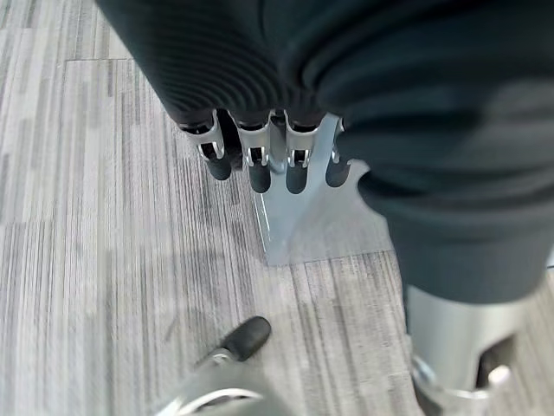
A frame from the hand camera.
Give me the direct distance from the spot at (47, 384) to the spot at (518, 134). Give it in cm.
Straight line: 73 cm.
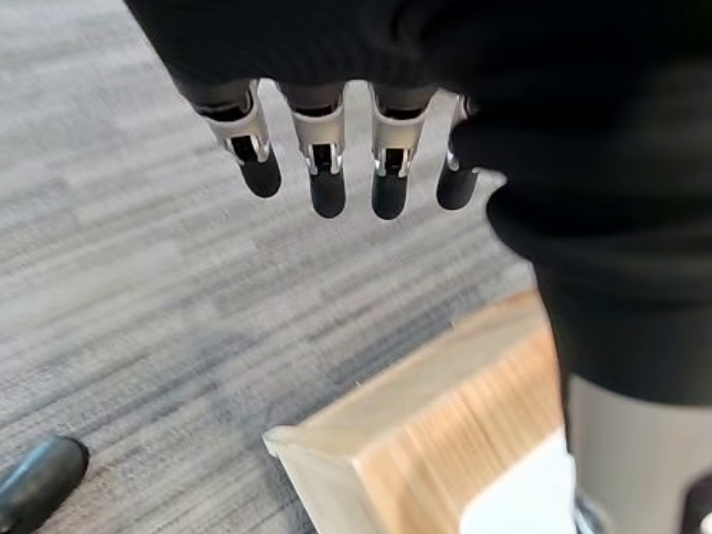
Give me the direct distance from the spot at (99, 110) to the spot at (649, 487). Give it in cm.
Straight line: 72 cm.
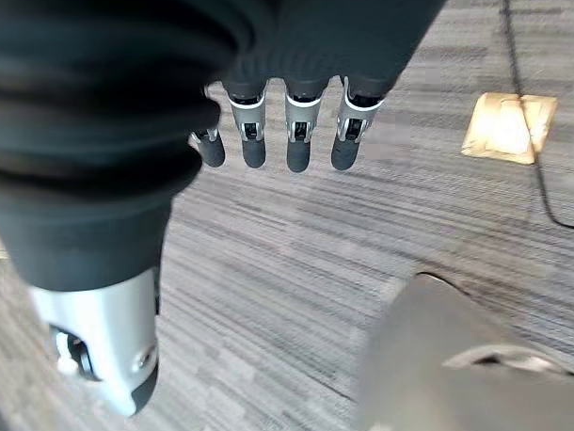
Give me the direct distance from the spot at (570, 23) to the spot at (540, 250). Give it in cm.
Straight line: 34 cm.
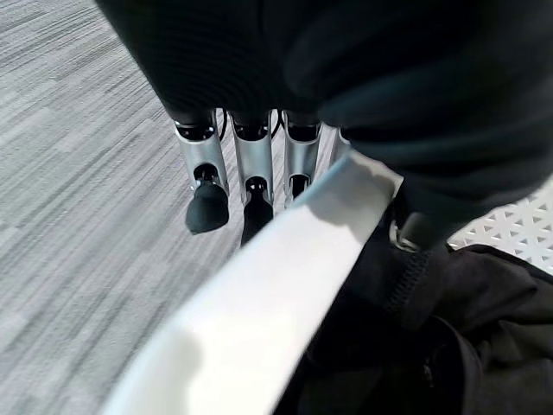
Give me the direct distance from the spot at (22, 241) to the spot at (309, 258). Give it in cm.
Straight line: 69 cm.
